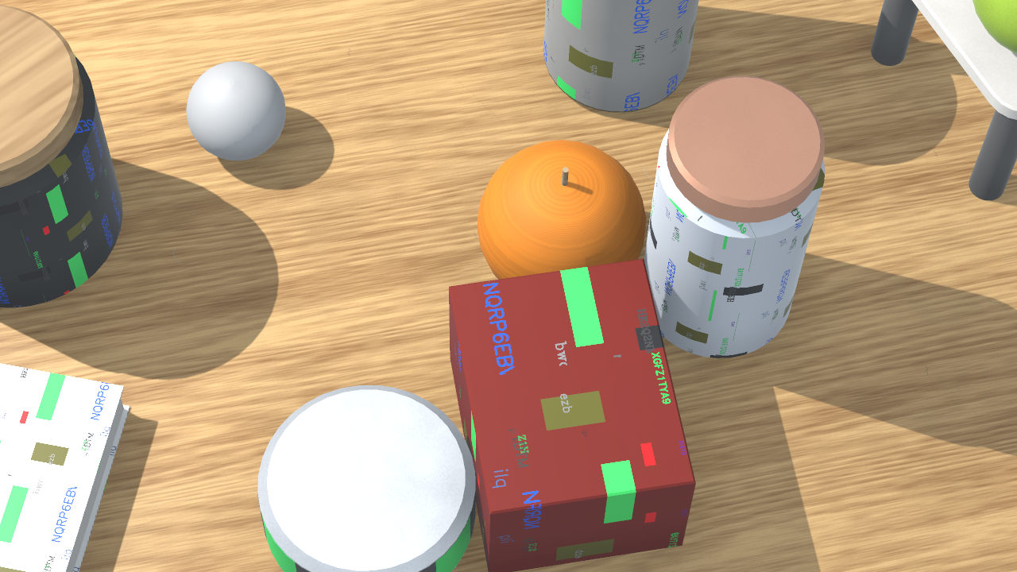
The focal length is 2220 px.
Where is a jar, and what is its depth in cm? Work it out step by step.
Position in the image: (732, 214)
Opposite edges: (653, 196), (808, 237)
Size in pixels = √((808 − 653)² + (237 − 196)²) = 160 px
True size ≈ 6.2 cm
Depth = focal length × true size / size in pixels = 2220 × 6.2 / 160 = 86.0 cm
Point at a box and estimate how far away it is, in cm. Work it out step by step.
Position in the image: (569, 416)
Opposite edges: (546, 273), (597, 557)
Size in pixels = √((597 − 546)² + (557 − 273)²) = 289 px
True size ≈ 11.4 cm
Depth = focal length × true size / size in pixels = 2220 × 11.4 / 289 = 87.6 cm
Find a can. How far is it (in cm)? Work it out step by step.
Position in the image: (368, 485)
Opposite edges: (258, 478), (475, 478)
Size in pixels = 475 − 258 = 217 px
True size ≈ 8.4 cm
Depth = focal length × true size / size in pixels = 2220 × 8.4 / 217 = 85.9 cm
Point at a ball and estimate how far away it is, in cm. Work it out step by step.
Position in the image: (236, 110)
Opposite edges: (191, 88), (280, 133)
Size in pixels = √((280 − 191)² + (133 − 88)²) = 100 px
True size ≈ 4.2 cm
Depth = focal length × true size / size in pixels = 2220 × 4.2 / 100 = 93.2 cm
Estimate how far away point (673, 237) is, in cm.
85.8
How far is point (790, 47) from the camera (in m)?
1.006
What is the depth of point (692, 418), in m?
0.914
